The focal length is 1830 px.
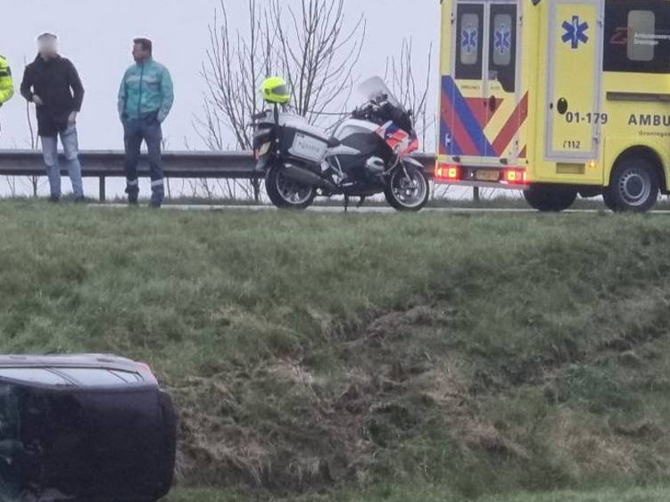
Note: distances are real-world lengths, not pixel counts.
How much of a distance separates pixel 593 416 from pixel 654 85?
6.93 metres

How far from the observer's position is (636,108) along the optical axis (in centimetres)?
2081

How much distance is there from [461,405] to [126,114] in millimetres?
6596

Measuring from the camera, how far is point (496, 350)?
51.1ft

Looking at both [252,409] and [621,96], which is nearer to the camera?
[252,409]

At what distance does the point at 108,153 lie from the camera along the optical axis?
23.9 meters

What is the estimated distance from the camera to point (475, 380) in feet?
49.7

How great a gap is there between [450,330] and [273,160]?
5181 mm

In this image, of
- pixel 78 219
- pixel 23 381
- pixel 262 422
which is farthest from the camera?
pixel 78 219

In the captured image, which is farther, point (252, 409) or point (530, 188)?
point (530, 188)

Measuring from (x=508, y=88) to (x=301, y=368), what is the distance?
692cm

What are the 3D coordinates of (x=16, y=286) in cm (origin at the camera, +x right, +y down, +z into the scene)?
(-269, 30, 1535)

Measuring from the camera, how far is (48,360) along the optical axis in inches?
463

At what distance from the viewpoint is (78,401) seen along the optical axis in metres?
11.3

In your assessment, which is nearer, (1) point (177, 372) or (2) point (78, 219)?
(1) point (177, 372)

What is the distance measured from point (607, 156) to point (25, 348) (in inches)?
340

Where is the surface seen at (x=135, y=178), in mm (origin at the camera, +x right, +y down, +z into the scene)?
(-2216, -801, 20202)

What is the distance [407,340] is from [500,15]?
6402mm

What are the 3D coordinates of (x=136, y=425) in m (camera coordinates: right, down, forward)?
(-1.25, 1.10, 11.46)

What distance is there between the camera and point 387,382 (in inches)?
583

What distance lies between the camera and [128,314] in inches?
592

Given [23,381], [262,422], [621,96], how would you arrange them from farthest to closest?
1. [621,96]
2. [262,422]
3. [23,381]

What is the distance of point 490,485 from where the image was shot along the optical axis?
13.9 metres
